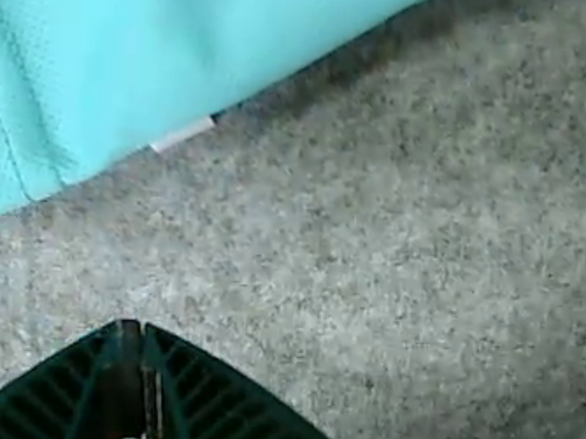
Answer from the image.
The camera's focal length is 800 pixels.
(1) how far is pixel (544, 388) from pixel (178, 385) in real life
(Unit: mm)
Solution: The distance is about 96mm.
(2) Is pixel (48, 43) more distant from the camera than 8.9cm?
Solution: yes
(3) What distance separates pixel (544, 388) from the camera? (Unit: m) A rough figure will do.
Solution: About 0.18m from the camera.
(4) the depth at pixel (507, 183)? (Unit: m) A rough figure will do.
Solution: It's about 0.17m away.
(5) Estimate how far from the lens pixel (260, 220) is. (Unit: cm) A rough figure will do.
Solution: Looks like 17cm.
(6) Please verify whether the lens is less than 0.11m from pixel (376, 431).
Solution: no
